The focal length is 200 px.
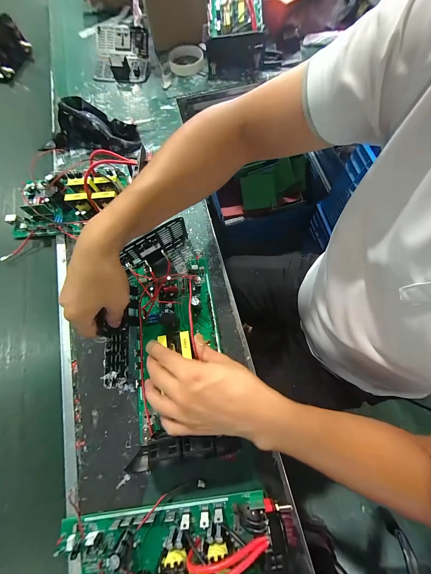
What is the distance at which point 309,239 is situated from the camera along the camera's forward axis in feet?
3.623

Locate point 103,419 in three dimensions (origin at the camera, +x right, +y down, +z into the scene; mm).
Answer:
(-161, 192, 296)

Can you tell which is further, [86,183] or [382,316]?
[86,183]

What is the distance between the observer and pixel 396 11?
0.484 feet

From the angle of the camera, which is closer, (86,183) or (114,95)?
(86,183)

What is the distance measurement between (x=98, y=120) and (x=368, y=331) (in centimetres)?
59.9

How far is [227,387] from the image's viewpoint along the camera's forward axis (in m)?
0.207

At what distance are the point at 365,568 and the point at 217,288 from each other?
4.067 feet

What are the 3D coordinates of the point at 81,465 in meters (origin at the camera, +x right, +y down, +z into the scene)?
(-0.183, 0.245, 0.281)

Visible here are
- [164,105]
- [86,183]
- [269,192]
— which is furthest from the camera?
[269,192]

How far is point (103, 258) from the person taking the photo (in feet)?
0.685

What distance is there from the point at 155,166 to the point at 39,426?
55.6cm

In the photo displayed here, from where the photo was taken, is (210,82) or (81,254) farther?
(210,82)

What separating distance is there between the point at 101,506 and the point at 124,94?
0.789m

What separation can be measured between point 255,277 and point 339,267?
25.3 centimetres

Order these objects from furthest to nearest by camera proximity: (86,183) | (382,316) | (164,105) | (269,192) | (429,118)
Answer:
(269,192), (164,105), (86,183), (382,316), (429,118)

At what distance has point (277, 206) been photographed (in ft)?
3.428

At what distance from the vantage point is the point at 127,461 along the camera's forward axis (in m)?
0.280

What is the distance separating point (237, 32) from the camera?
0.444 m

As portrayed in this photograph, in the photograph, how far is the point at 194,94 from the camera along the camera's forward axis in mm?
487

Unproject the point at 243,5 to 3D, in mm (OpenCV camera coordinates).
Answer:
(61, -614, 445)

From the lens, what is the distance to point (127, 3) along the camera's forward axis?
55.3 centimetres

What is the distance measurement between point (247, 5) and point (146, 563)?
0.976 meters
